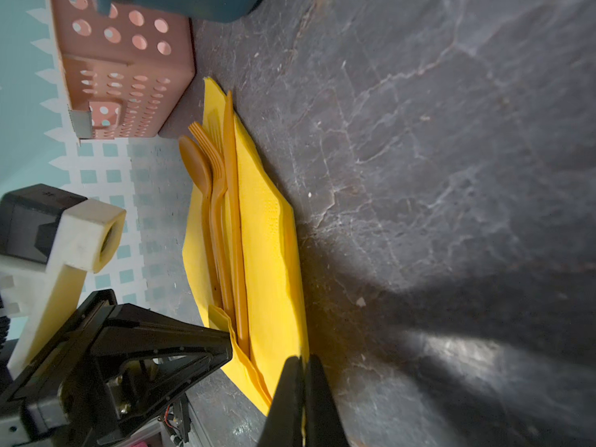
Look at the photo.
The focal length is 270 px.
### Quick one: the spot at pixel <213, 419> or the spot at pixel <275, 212>, which is farther out from the camera?
a) the spot at pixel <213, 419>
b) the spot at pixel <275, 212>
a)

### Which is closer: the spot at pixel <428, 390>, the spot at pixel <115, 302>?
a) the spot at pixel <428, 390>
b) the spot at pixel <115, 302>
a)

### What's the depth to the spot at pixel <457, 298>?
a) 75mm
b) 29mm
c) 47mm
a)

### What's the range from the camera to the spot at pixel <464, 188>?
a) 15mm
b) 7mm
c) 32mm
d) 70mm
d)

### What is the distance between the camera and the spot at pixel <495, 348>?
a) 68mm
b) 130mm
a)

